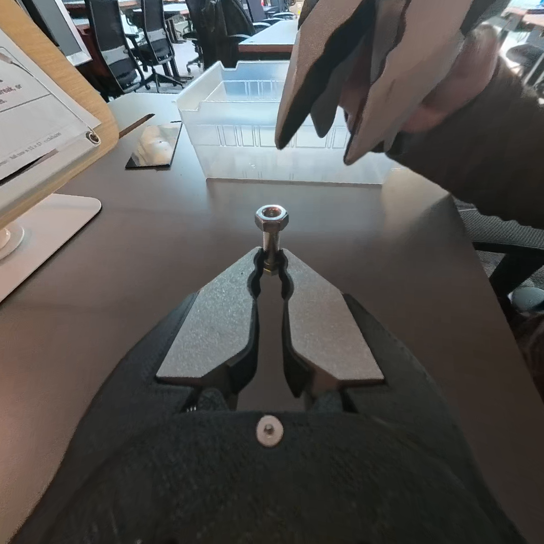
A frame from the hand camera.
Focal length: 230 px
lens-to-point (x=212, y=160) distance (inches):
12.9
distance camera to point (x=9, y=466) (inches):
5.6
distance camera to point (x=0, y=408) (inches):
6.4
point (x=144, y=342) depth from viewpoint (inches):
2.9
point (x=76, y=38) or point (x=223, y=204) farther away:
point (x=76, y=38)
point (x=317, y=122) depth (from camera) (inches):
5.8
